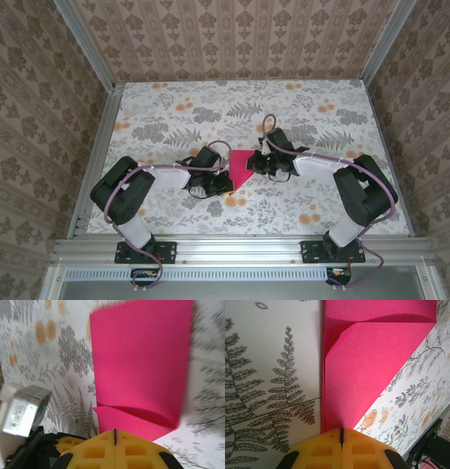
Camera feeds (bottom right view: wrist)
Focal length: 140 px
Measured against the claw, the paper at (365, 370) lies right.
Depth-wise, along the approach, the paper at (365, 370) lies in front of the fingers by 10mm.
